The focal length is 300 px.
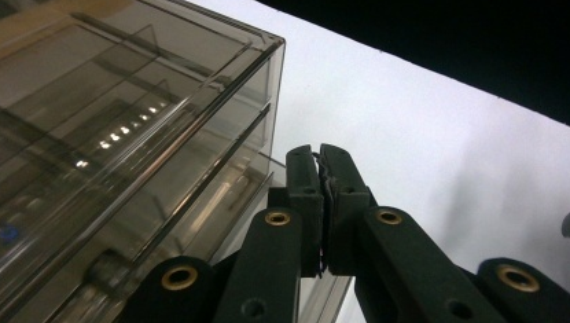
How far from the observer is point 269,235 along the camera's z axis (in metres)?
0.068

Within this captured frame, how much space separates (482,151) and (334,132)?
0.418ft

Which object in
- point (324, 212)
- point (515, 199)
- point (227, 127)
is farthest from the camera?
point (515, 199)

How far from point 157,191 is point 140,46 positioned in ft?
0.329

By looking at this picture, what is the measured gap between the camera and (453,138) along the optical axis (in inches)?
9.96

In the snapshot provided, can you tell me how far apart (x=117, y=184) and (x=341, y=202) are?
0.195 feet

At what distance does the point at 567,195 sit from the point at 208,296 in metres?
0.296

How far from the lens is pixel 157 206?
0.315 feet

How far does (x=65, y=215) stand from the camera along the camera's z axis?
2.86 inches

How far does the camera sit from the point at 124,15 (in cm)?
15.0

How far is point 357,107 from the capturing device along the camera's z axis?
0.259 meters

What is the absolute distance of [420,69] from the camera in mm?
306

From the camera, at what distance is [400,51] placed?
0.343m

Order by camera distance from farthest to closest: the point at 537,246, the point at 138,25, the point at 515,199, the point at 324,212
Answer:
1. the point at 515,199
2. the point at 537,246
3. the point at 138,25
4. the point at 324,212

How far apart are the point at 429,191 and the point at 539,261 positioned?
8.0 cm

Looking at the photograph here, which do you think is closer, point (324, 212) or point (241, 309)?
point (241, 309)

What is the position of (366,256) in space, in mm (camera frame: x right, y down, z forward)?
(19, 23, 71)

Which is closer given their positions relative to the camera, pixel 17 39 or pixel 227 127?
pixel 227 127

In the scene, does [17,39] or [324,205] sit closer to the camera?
[324,205]

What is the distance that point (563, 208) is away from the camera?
224 millimetres

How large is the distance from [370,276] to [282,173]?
0.447ft

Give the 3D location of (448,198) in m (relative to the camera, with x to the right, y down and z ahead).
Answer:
(0.119, 0.027, 0.215)

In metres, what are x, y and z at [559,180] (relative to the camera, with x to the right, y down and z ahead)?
(0.224, 0.016, 0.240)
